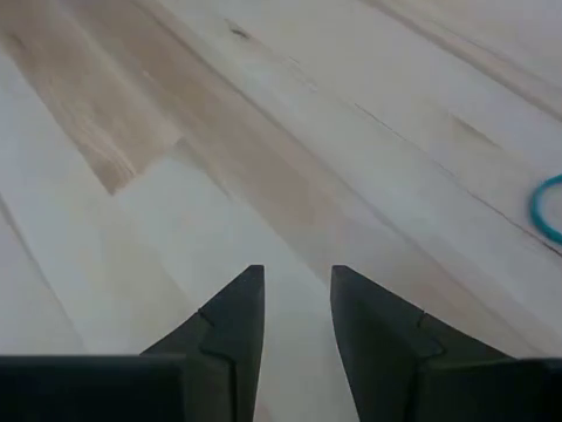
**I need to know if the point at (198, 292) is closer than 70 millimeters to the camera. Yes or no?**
No.

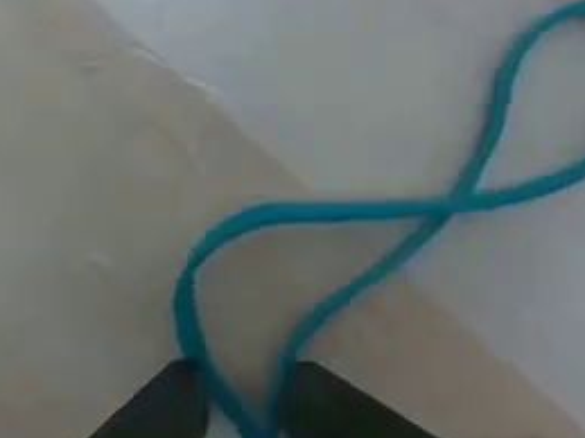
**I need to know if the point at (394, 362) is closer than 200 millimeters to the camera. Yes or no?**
Yes.

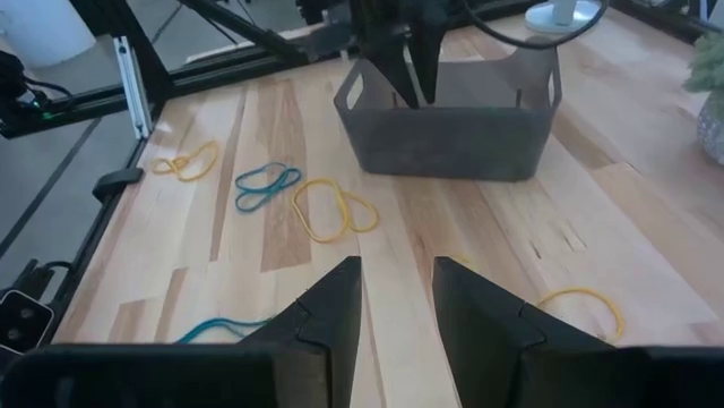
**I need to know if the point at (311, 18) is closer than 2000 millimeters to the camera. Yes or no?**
Yes.

